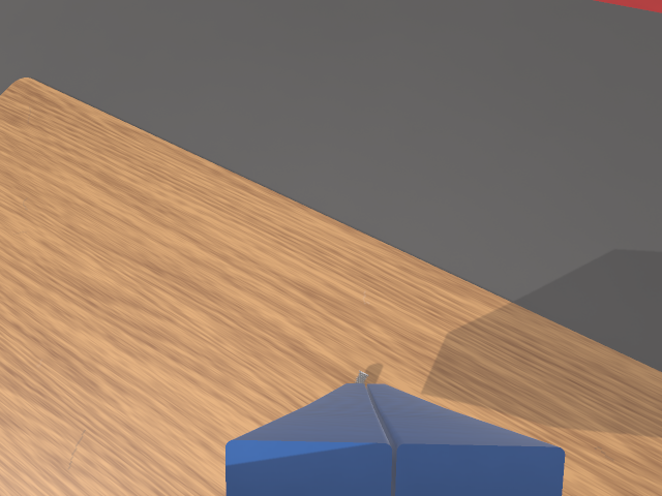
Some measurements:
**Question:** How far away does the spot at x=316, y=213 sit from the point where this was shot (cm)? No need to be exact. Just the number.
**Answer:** 16

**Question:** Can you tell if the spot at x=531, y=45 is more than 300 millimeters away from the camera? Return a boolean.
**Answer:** False

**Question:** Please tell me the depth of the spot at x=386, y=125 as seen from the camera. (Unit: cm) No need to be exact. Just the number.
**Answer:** 18

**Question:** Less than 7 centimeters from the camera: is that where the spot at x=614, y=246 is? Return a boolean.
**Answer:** False

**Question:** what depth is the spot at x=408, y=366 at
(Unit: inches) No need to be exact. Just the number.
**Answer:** 5

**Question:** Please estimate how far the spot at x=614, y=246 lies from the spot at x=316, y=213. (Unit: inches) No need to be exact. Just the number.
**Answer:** 5

